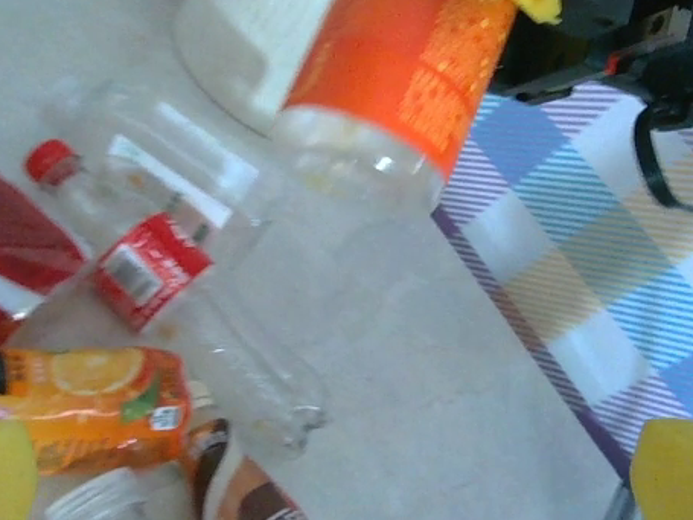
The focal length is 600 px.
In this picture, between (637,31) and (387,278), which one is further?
(387,278)

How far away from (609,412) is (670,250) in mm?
204

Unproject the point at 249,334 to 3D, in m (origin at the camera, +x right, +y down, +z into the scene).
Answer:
(-0.058, 0.044, 0.355)

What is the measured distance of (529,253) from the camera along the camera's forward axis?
73.6cm

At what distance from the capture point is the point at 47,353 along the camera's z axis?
0.275 meters

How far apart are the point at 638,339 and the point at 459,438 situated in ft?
0.963

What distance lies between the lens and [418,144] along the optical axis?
0.168 m

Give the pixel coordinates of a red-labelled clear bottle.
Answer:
(154, 263)

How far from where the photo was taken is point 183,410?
29.8 centimetres

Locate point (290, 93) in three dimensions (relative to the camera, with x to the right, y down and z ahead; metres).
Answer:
(-0.017, -0.050, 0.179)

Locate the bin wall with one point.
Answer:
(230, 26)

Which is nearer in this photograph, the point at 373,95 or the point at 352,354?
the point at 373,95

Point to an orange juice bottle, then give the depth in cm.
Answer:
[63,400], 26.2 cm

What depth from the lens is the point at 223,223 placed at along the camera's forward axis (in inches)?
15.02

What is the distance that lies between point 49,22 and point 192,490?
0.400m

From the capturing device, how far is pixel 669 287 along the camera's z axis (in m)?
0.655

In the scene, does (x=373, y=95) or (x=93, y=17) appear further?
(x=93, y=17)

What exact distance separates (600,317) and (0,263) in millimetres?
628

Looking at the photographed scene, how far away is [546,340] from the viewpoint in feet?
2.440

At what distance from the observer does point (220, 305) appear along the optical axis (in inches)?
13.83
